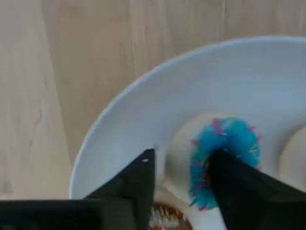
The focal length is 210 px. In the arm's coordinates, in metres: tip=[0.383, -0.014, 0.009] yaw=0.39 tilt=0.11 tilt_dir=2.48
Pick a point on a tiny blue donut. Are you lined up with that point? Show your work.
Tiny blue donut: pixel (226, 138)
Going straight down, the gripper lands at: (180, 153)
Offset right in the image ≈ 0.023 m
Offset up in the image ≈ 0.010 m
Image right, in the arm's axes = (cos(yaw), sin(yaw)) = (cos(0.39), sin(0.39)) = (0.925, 0.380)
Image up, in the arm's axes = (-sin(yaw), cos(yaw)) = (-0.380, 0.925)
Move = offset right * image right + offset up * image up = 0.023 * (0.925, 0.380) + 0.010 * (-0.380, 0.925) = (0.017, 0.018) m
Target = tip + move = (0.383, -0.014) + (0.017, 0.018) = (0.400, 0.004) m
Distance to move = sqrt(0.017^2 + 0.018^2) = 0.025 m
Lined up (within 0.02 m)? 0.025 >= 0.02, so no
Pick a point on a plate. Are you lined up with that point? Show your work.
Plate: pixel (146, 96)
Going straight down, the gripper lands at: (180, 153)
Offset right in the image ≈ -0.018 m
Offset up in the image ≈ 0.029 m
Image right, in the arm's axes = (cos(yaw), sin(yaw)) = (cos(0.39), sin(0.39)) = (0.925, 0.380)
Image up, in the arm's axes = (-sin(yaw), cos(yaw)) = (-0.380, 0.925)
Move = offset right * image right + offset up * image up = -0.018 * (0.925, 0.380) + 0.029 * (-0.380, 0.925) = (-0.028, 0.020) m
Target = tip + move = (0.383, -0.014) + (-0.028, 0.020) = (0.355, 0.006) m
Distance to move = sqrt((-0.028)^2 + 0.020^2) = 0.034 m
Lined up (within 0.02 m)? 0.034 >= 0.02, so no
